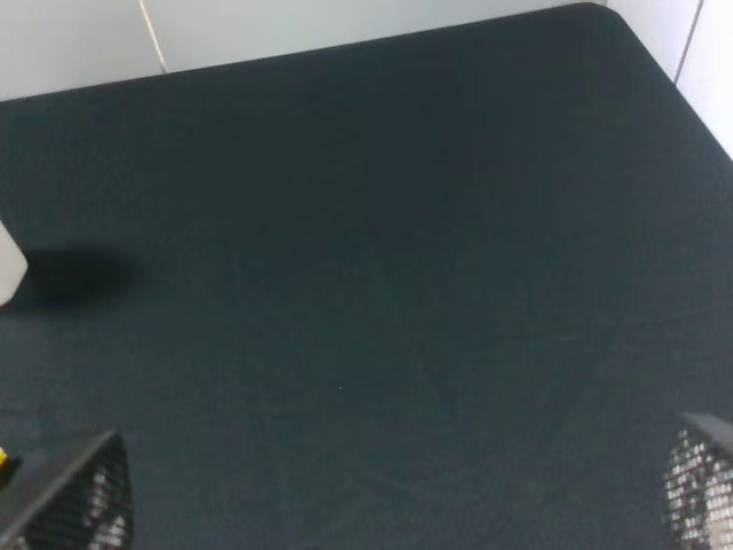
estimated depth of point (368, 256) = 48.5 cm.
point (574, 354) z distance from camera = 42.2 cm.
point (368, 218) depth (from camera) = 50.9 cm.
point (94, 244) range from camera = 51.1 cm.
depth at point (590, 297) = 44.8 cm.
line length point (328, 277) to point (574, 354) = 16.7 cm.
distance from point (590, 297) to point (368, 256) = 14.9 cm.
